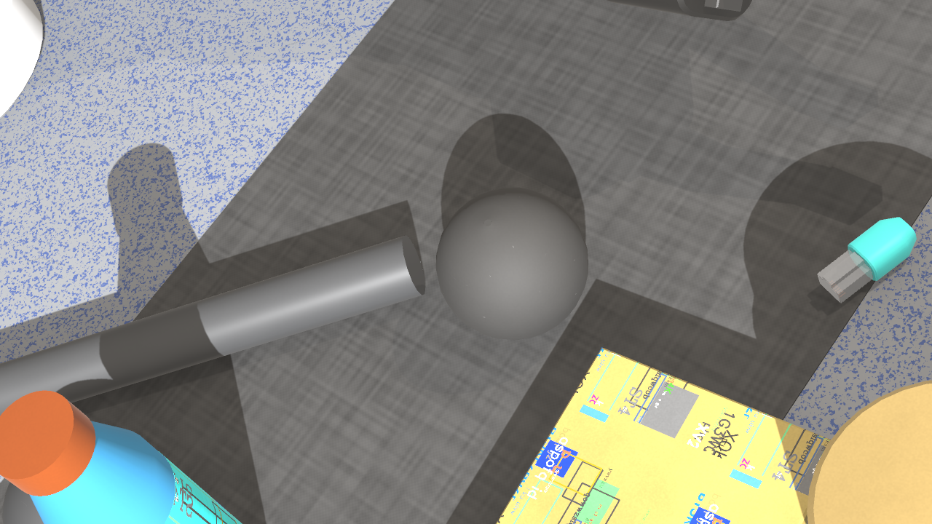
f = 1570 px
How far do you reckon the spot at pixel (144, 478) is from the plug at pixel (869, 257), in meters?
0.260
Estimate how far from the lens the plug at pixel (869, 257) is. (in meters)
0.553
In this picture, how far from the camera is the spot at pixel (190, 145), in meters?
0.716
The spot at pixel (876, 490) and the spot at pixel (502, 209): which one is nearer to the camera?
spot at pixel (876, 490)
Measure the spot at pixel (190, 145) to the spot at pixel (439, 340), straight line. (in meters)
0.176
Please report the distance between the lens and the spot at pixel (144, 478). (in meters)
0.504
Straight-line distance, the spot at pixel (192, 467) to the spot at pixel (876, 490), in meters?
0.303
